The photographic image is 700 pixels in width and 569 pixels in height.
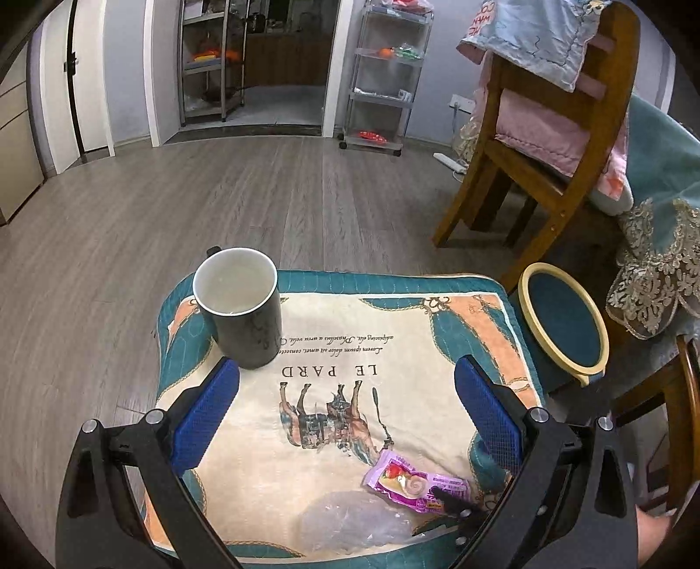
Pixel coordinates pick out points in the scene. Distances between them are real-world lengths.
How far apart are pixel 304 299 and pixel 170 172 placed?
117.2cm

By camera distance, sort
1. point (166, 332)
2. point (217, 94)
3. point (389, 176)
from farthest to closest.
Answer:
point (217, 94) > point (389, 176) > point (166, 332)

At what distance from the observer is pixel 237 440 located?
0.755ft

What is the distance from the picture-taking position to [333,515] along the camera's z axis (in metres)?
0.19

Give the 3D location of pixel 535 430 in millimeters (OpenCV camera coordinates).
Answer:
(56, 43, 57)

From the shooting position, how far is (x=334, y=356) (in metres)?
0.32

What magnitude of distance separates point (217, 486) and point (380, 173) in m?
1.26

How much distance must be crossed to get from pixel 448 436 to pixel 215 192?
1.05m

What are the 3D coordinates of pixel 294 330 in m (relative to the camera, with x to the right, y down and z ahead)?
(-0.066, 0.055, 0.330)

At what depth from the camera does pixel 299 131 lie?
1.47m

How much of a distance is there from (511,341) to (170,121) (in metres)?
2.14

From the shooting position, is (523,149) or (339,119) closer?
(523,149)

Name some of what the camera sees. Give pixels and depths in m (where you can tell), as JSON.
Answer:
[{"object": "crumpled clear plastic bag", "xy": [355, 520]}, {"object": "grey wood-plank floor", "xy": [174, 210], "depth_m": 0.822}]

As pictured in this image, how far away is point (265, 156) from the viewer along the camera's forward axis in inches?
45.80

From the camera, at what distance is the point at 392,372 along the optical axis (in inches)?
12.33

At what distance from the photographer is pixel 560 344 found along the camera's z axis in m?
0.49

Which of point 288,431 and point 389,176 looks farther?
point 389,176

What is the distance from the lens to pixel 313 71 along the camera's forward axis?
236.5 centimetres
